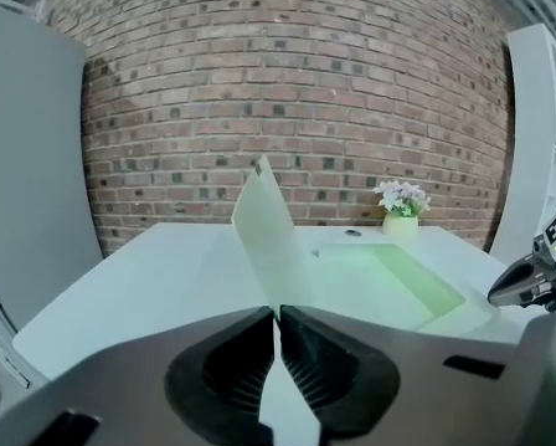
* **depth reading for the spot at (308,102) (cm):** 56.0
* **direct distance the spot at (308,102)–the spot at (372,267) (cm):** 55.1
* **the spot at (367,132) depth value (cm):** 59.9
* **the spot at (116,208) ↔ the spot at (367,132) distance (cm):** 106.0
